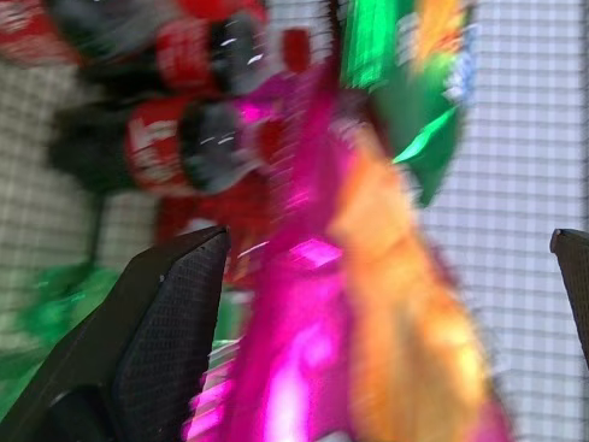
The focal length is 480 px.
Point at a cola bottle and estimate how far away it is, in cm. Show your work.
Position in the image: (166, 147)
Edge pixels: (48, 146), (242, 146)
Apparent size = 242 - 48 = 194 px
Real size ≈ 12.1 cm
Depth = focal length · real size / apparent size = 480 · 12.1 / 194 = 29.9 cm
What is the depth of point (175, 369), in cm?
7.2
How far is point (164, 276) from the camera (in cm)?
7.2
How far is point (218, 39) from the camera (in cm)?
29.1
